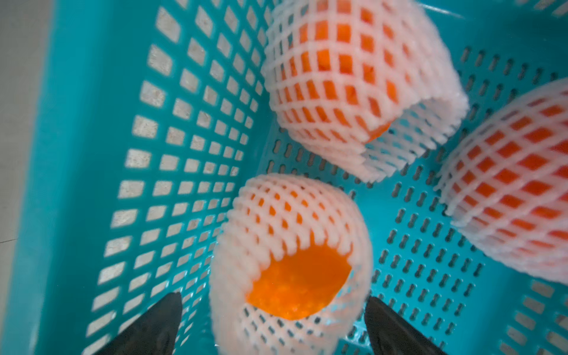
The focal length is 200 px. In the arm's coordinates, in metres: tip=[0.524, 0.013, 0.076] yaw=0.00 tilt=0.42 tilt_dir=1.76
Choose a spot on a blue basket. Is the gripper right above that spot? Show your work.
Blue basket: at (152, 203)
Spot straight below the gripper: (282, 253)
Gap right in the image ≈ -0.049 m
Gap up in the image ≈ 0.045 m
Image right, in the arm's axes = (cos(yaw), sin(yaw)) = (cos(0.00), sin(0.00)) = (1.000, 0.000)
Image up, in the arm's axes = (-sin(yaw), cos(yaw)) = (0.000, 1.000)
Move = gap right · image right + gap up · image up = -0.049 · (1.000, 0.000) + 0.045 · (0.000, 1.000) = (-0.049, 0.045) m
New position = tip + move = (0.524, 0.013) + (-0.049, 0.045) = (0.475, 0.058) m
Distance to move = √((-0.049)² + 0.045²) = 0.067 m
Lined up (within 0.02 m)? 0.067 ≥ 0.02, so no
